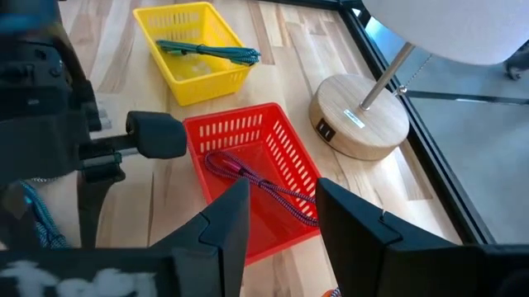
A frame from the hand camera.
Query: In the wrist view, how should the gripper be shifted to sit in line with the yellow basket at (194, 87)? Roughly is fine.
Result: Left 9 cm; up 1 cm.
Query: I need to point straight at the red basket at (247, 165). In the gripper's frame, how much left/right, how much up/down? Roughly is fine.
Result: Left 3 cm; down 6 cm.
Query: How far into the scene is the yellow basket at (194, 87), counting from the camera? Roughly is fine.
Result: 33 cm.
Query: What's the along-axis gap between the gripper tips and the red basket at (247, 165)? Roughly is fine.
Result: 17 cm.
